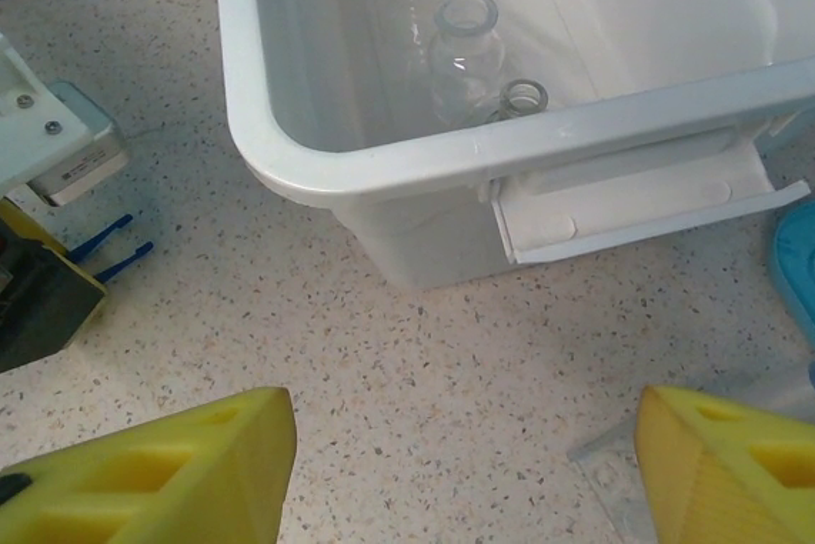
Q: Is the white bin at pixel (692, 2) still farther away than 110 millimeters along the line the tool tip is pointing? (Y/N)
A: Y.
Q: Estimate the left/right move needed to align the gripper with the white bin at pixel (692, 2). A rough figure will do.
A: Right by 5 inches.
